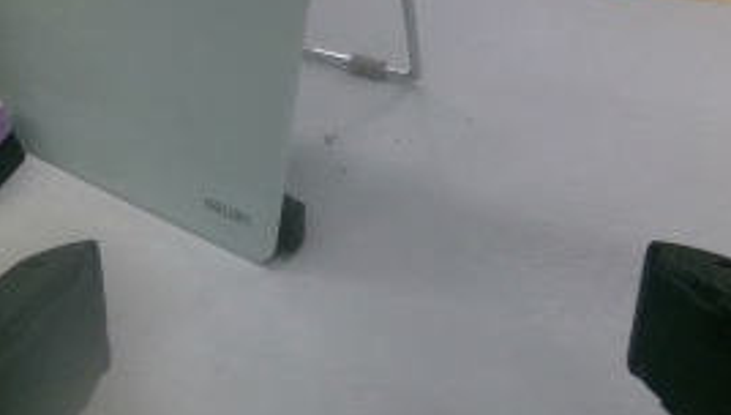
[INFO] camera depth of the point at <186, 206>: 0.214 meters
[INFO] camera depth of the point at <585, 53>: 0.331 meters
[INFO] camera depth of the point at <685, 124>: 0.276 meters
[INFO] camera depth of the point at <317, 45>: 0.351 meters
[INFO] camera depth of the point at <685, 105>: 0.288 meters
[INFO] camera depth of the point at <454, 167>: 0.250 meters
